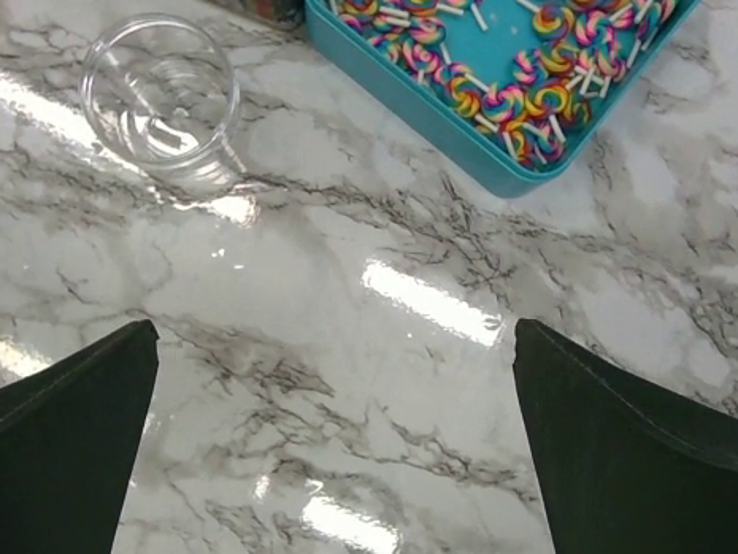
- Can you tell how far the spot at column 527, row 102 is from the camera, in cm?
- Roughly 38.8 cm
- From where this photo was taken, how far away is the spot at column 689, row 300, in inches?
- Roughly 16.0 in
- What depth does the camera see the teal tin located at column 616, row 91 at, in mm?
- Roughly 376 mm
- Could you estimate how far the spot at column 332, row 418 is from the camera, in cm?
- Roughly 38.6 cm
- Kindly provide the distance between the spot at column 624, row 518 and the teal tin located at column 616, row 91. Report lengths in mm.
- Roughly 342 mm
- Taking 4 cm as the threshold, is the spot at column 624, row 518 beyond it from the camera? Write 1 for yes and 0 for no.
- 1
